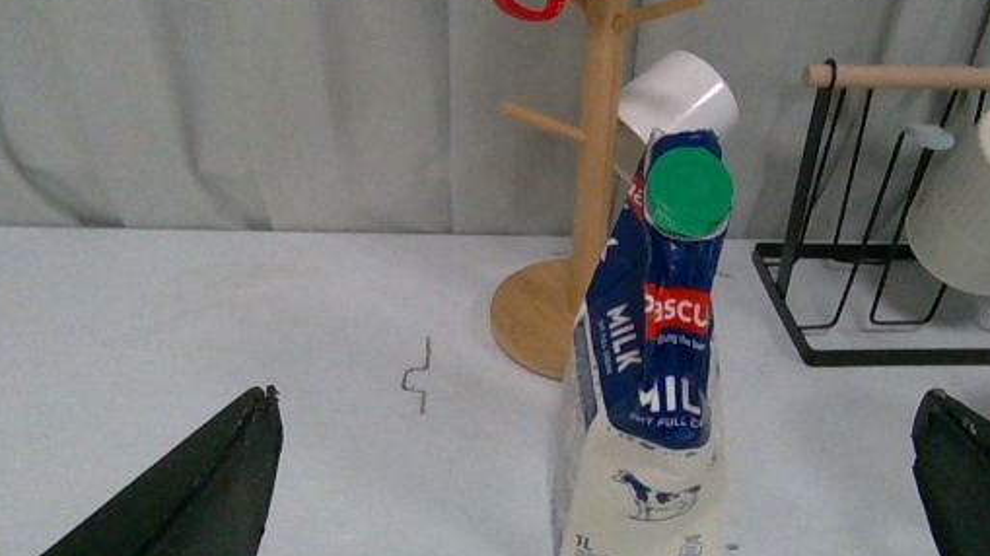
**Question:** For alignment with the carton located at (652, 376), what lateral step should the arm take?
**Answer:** The lateral move that lines the hand up with the carton located at (652, 376) is 4.2 cm to the right.

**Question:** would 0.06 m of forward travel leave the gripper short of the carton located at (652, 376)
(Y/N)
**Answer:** Y

